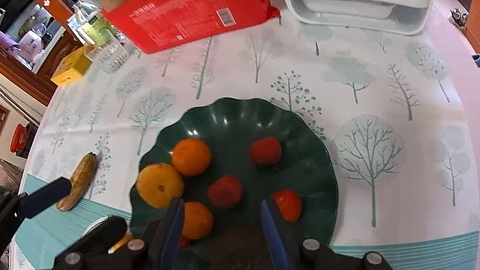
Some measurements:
1. 0.023 m: is the small orange fruit seen at (190, 154) wider than that? (yes/no)
Yes
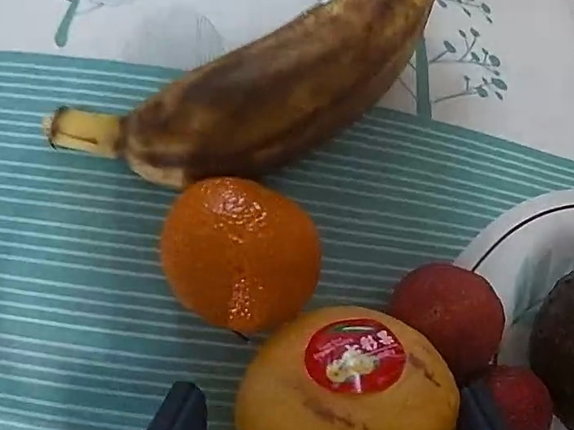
2. 0.05 m: is the sticker seen at (356, 355) wider than that? (yes/no)
No
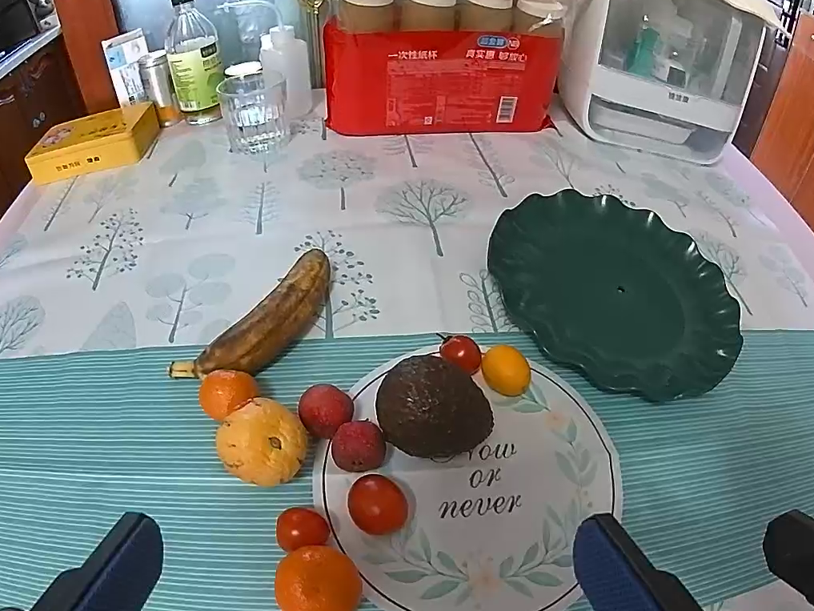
3. 0.04 m: is the avocado seen at (429, 408) wider than that? (yes/no)
Yes
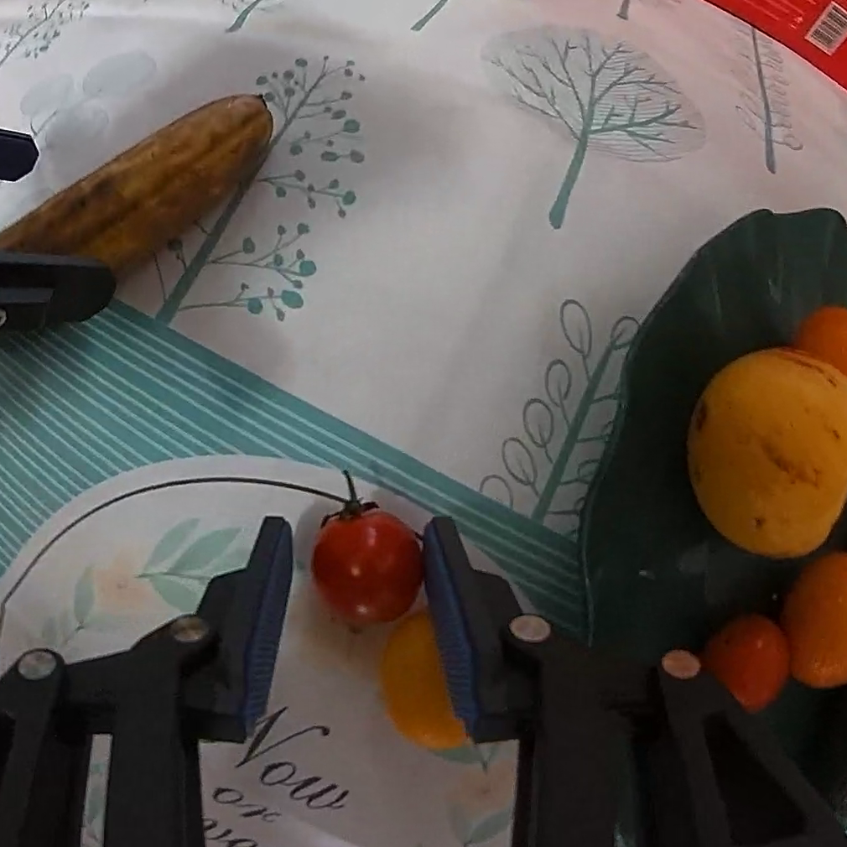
4. 0.011 m: is the red cherry tomato seen at (366, 553) wider than that? (yes/no)
Yes
